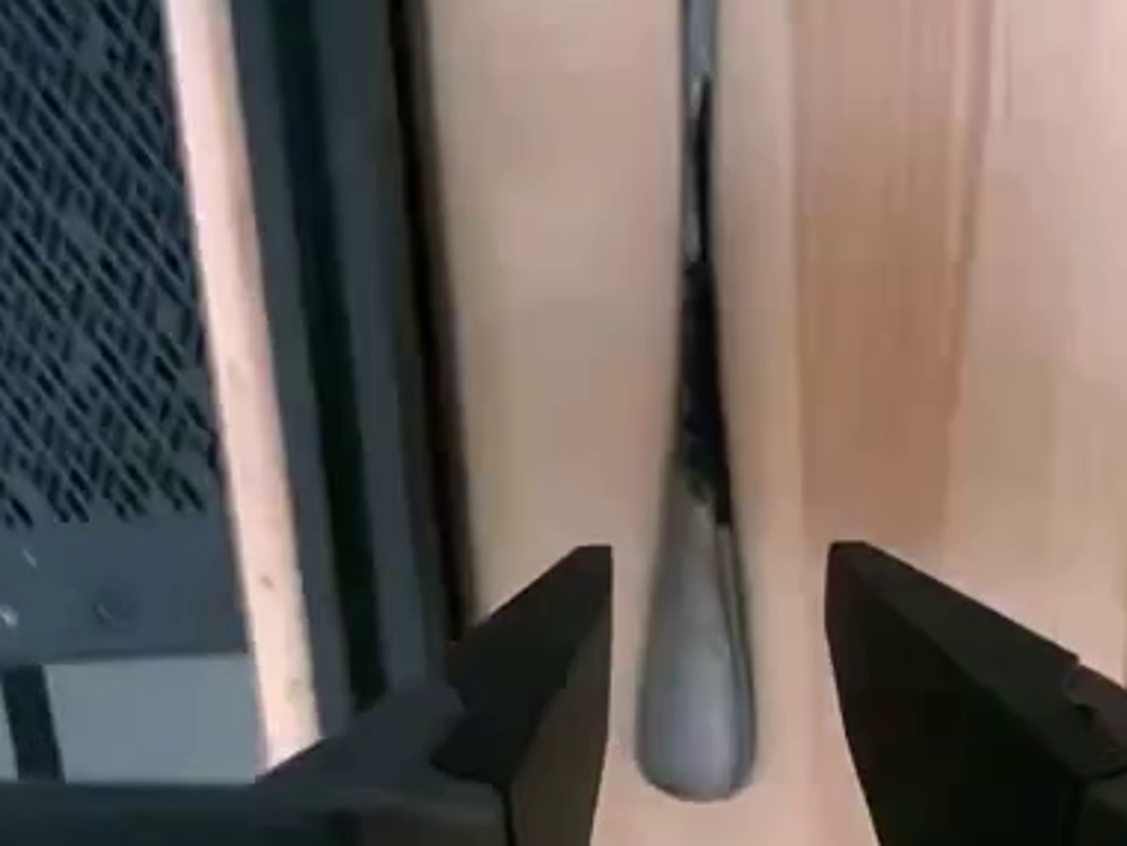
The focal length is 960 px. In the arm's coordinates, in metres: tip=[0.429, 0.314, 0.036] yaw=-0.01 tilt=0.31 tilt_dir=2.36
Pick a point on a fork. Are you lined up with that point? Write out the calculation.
Fork: at (695, 684)
Where the gripper would land: (759, 529)
Offset right in the image ≈ -0.010 m
Offset up in the image ≈ -0.025 m
Image right, in the arm's axes = (cos(yaw), sin(yaw)) = (cos(-0.01), sin(-0.01)) = (1.000, -0.010)
Image up, in the arm's axes = (-sin(yaw), cos(yaw)) = (0.010, 1.000)
Move = offset right · image right + offset up · image up = -0.010 · (1.000, -0.010) + (-0.025) · (0.010, 1.000) = (-0.010, -0.025) m
New position = tip + move = (0.429, 0.314) + (-0.010, -0.025) = (0.419, 0.289) m
Length of the move = √((-0.010)² + (-0.025)²) = 0.027 m
Lined up (within 0.02 m)? 0.027 ≥ 0.02, so no
